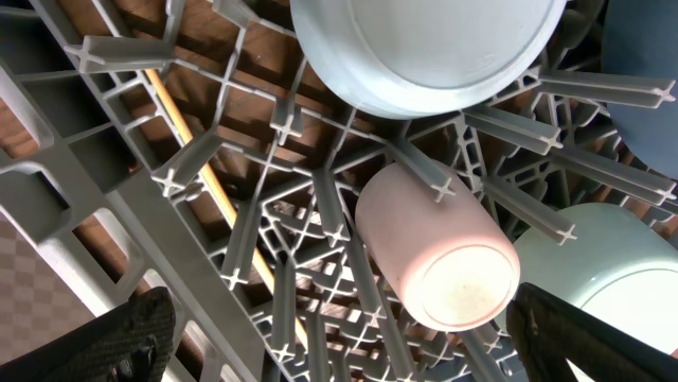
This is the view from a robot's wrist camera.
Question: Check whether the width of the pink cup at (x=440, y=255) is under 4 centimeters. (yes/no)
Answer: no

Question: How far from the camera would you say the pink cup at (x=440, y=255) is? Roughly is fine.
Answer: The estimated depth of the pink cup at (x=440, y=255) from the camera is 15 centimeters.

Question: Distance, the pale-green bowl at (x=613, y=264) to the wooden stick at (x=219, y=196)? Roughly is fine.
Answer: The Euclidean distance from the pale-green bowl at (x=613, y=264) to the wooden stick at (x=219, y=196) measures 23 centimeters.

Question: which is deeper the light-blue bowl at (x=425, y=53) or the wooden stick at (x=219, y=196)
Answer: Of the pair the light-blue bowl at (x=425, y=53) and the wooden stick at (x=219, y=196), the one farther out is the wooden stick.

